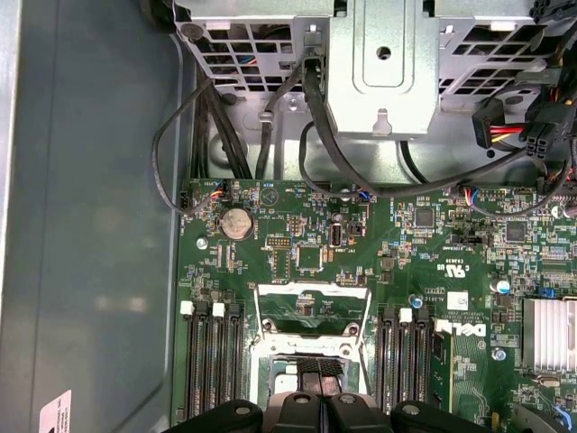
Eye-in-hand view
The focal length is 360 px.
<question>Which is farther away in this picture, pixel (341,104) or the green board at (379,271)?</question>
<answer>The green board at (379,271) is further away.</answer>
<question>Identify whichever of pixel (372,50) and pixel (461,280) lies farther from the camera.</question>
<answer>I'd go with pixel (461,280).</answer>
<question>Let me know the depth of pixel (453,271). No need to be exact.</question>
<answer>Looks like 23 cm.</answer>
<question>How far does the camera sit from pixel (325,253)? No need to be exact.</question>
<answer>The camera is 24 cm from pixel (325,253).</answer>
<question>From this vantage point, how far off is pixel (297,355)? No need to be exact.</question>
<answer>23 cm.</answer>
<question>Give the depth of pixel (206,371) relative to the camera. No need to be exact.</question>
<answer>Depth: 23 cm.</answer>
